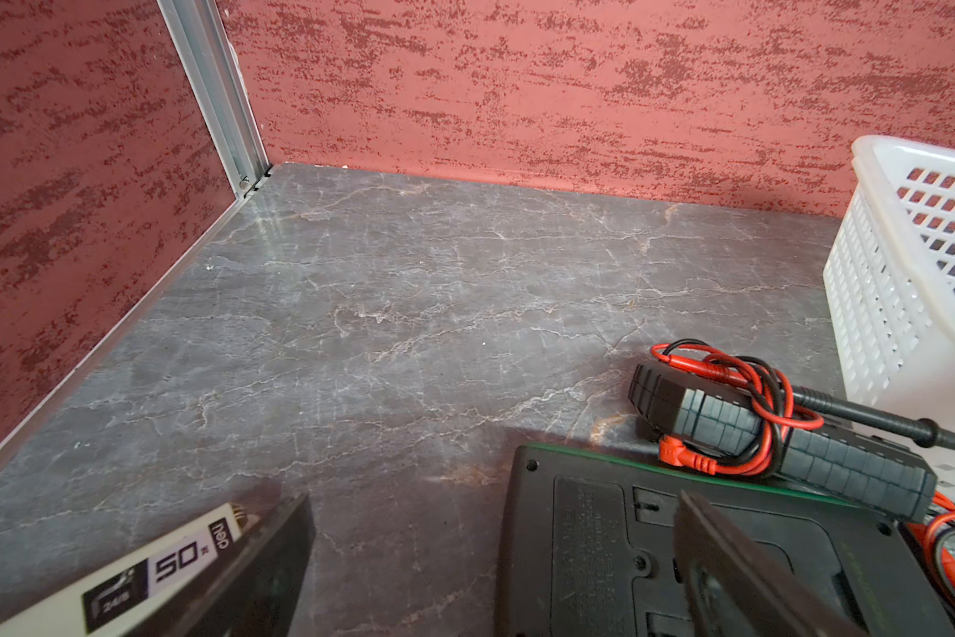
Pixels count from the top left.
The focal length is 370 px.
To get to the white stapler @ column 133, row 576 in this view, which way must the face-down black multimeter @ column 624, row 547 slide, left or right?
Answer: left
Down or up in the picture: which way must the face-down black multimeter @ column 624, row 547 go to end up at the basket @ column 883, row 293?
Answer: up
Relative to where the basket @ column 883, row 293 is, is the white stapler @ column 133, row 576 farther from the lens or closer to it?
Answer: closer
